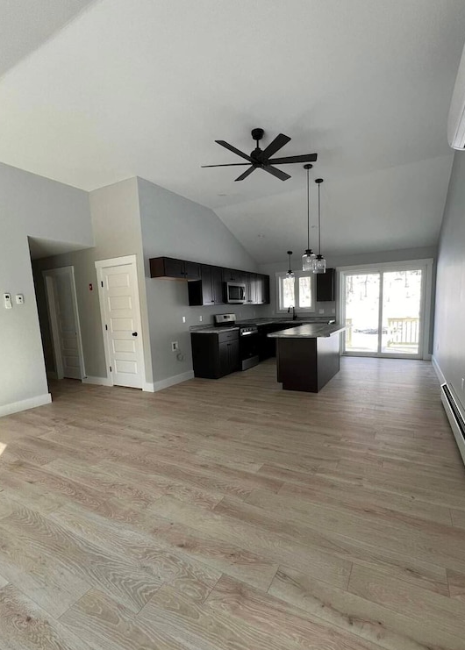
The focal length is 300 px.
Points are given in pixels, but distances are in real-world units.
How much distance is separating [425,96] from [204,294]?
3935 mm

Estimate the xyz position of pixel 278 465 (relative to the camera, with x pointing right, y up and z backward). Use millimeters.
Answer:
(385, -1174, -2370)

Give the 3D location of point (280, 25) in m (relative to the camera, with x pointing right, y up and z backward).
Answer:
(0.35, 2.14, -2.34)

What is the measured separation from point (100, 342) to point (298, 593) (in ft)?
16.8

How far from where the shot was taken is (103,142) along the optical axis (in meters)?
3.92

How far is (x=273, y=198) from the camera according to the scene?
19.3 feet

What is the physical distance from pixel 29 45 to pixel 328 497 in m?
4.06

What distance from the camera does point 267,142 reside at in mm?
3867

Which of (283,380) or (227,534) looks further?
(283,380)

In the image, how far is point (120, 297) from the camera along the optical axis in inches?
204

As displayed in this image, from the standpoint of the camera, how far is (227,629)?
1129 millimetres

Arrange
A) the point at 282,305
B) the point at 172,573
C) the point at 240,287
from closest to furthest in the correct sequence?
the point at 172,573 → the point at 240,287 → the point at 282,305

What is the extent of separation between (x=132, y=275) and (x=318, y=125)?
3.29 meters

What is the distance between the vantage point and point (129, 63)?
2.73 metres

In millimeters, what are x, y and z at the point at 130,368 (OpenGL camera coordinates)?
(-1767, -794, -5228)

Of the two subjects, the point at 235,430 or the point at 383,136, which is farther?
the point at 383,136

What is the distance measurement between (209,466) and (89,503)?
35.4 inches

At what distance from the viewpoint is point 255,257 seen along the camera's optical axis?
832cm

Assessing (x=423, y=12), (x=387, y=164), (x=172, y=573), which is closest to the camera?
(x=172, y=573)

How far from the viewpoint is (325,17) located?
2.28 metres

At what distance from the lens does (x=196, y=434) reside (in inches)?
121

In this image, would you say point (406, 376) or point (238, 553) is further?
point (406, 376)

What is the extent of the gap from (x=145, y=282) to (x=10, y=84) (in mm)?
2482
